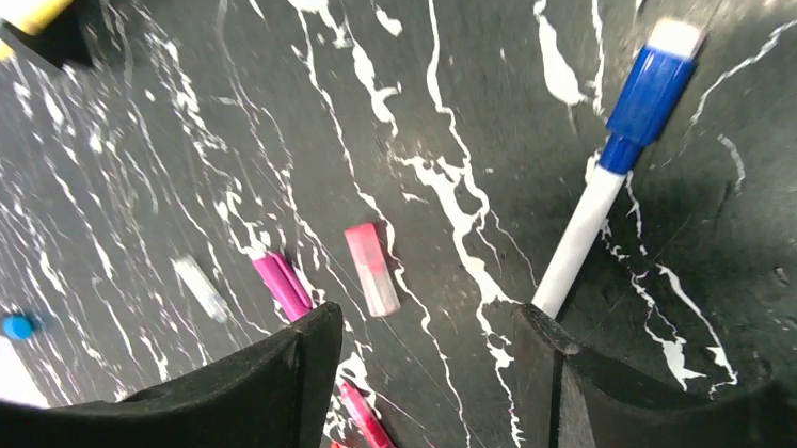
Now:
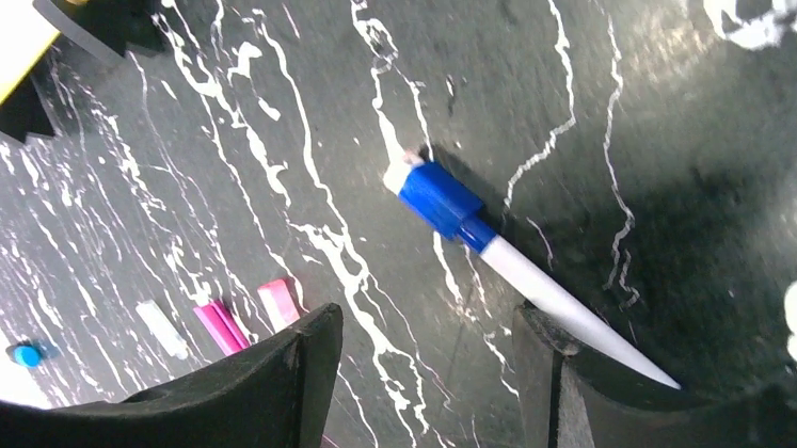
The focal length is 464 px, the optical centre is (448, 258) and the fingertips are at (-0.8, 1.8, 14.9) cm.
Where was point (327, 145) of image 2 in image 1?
[460, 61]
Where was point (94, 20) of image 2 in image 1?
out of view
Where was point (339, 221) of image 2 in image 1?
[461, 150]
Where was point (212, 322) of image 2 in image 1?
[265, 278]
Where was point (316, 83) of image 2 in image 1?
out of view
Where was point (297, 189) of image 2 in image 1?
[409, 115]
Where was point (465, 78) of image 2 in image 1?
out of view
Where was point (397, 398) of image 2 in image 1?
[499, 355]
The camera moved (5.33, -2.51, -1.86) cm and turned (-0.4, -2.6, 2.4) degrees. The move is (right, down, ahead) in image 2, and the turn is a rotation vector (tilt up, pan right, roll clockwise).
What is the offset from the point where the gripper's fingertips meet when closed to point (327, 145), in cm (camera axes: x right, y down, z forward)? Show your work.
In image 1: (460, 61)
Lens distortion: small
Without the rotation = (460, 61) rotated by (0.4, 2.6, -2.4) degrees = (473, 56)
Disparity in x = 473 - 327 = 146 px
Pixels from centre = 473 - 448 = 25 px
Depth = (focal length * move right - pixels from centre * move ahead) / disparity = (464 * 5.33 - 25 * (-1.86)) / 146 = (2473.12 - (-46.5)) / 146 = 2519.62 / 146 = 17.3 cm
Right of the camera = (x - centre x) * depth / focal length = (327 - 448) * 17.3 / 464 = -4.5 cm
Down from the camera = (y - centre y) * depth / focal length = (145 - 258) * 17.3 / 464 = -4.2 cm
Offset = (right, down, depth) - fingertips = (-4.5, -4.2, 17.3) - (-0.8, 1.8, 14.9) = (-3.7, -6.0, 2.4) cm
If I closed now, would that point be between the fingertips? no
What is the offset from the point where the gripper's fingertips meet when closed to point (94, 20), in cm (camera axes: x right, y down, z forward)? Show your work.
In image 1: out of view, so can't triangulate
Depth by eye: about 18.1 cm
Right of the camera: about -14.0 cm
Down from the camera: about -9.4 cm
Offset = (right, down, depth) - fingertips = (-14.0, -9.4, 18.1) - (-0.8, 1.8, 14.9) = (-13.2, -11.2, 3.2) cm
If I closed now, would that point be between the fingertips? no
